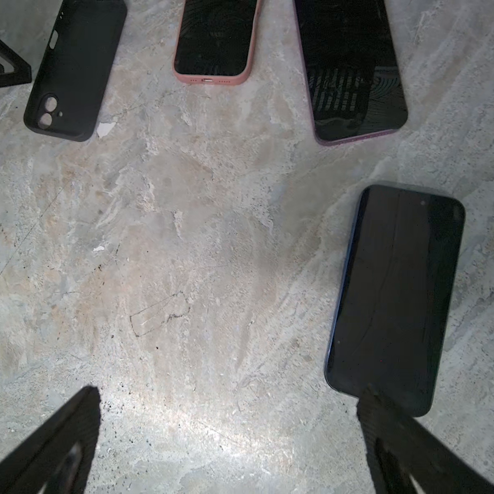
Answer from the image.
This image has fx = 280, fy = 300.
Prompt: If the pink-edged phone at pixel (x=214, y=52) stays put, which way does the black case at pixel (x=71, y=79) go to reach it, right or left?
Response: right

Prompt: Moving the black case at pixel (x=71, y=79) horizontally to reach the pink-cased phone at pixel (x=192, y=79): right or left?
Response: right

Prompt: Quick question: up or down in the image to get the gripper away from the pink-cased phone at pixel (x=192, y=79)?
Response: down

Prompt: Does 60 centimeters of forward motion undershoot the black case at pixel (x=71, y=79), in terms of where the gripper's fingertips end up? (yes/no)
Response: no

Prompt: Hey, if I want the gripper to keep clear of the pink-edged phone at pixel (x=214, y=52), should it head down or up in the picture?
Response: down

